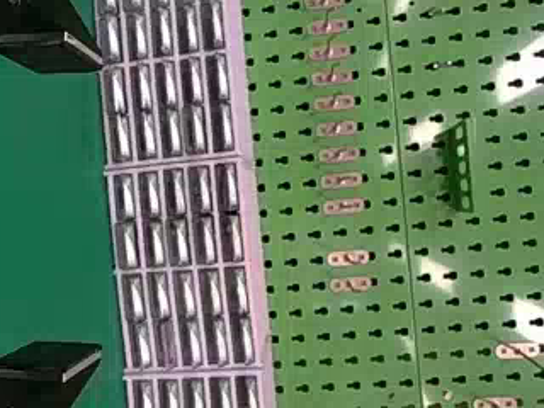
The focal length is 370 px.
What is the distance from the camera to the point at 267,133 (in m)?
0.723

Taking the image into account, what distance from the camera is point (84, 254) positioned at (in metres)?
0.535

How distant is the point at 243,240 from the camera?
57.1 centimetres

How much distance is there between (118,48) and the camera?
0.592m

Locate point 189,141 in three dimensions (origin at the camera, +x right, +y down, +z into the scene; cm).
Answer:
(-13.0, -9.8, 58.3)

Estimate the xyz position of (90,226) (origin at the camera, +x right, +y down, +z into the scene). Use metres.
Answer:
(-0.272, 0.035, 0.555)

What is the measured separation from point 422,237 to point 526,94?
12.90 inches

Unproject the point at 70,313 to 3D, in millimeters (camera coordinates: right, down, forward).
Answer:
(-270, 147, 493)

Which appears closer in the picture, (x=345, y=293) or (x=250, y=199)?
(x=250, y=199)

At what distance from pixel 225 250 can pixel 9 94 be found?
0.337 m

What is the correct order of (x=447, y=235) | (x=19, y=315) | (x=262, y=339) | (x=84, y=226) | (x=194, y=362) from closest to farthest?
(x=19, y=315)
(x=84, y=226)
(x=194, y=362)
(x=262, y=339)
(x=447, y=235)

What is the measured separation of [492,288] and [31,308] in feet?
2.413

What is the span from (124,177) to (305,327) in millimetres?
430

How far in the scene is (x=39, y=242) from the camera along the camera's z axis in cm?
45.0

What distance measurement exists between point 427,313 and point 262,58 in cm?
58.7

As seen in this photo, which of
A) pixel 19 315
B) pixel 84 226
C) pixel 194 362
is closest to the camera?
pixel 19 315

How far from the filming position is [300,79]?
71.7cm

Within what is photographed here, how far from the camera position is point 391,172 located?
0.696 meters

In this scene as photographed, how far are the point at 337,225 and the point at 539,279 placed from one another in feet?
1.271

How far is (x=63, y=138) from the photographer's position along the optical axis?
0.512 m

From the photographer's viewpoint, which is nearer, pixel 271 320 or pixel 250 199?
pixel 250 199

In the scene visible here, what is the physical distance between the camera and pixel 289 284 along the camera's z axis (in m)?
0.715

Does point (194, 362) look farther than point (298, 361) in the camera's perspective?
No
